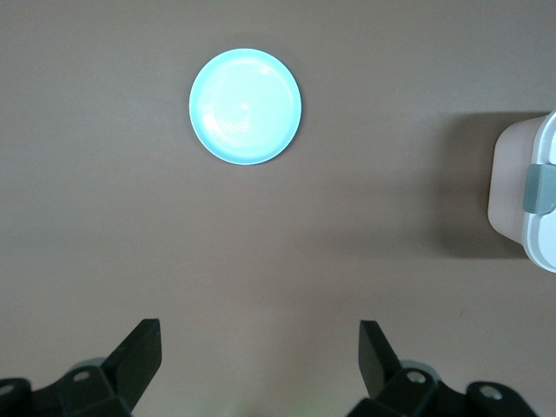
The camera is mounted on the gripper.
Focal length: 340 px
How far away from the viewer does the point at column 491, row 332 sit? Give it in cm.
64.2
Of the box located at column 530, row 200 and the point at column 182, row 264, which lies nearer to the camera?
box located at column 530, row 200
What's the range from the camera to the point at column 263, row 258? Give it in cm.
62.0
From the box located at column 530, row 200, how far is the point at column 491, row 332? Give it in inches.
12.7
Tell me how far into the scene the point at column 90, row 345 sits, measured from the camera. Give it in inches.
25.9
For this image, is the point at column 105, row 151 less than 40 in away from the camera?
Yes
